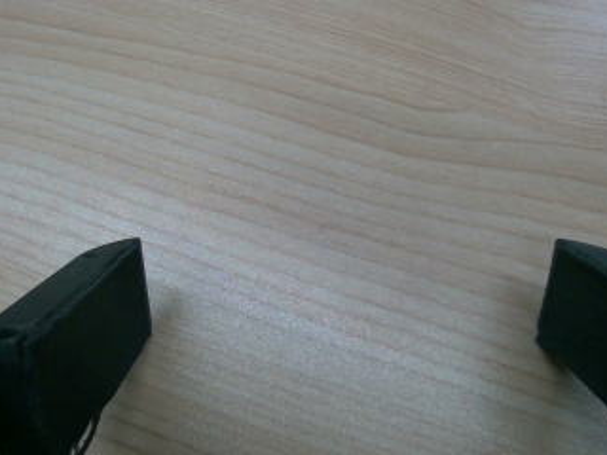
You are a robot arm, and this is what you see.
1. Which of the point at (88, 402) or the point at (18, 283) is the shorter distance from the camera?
point at (88, 402)
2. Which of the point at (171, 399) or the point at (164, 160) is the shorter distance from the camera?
point at (171, 399)
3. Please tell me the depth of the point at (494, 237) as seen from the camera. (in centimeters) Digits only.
10.7
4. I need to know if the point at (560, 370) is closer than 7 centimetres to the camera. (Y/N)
N
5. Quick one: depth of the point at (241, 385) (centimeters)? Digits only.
9.2
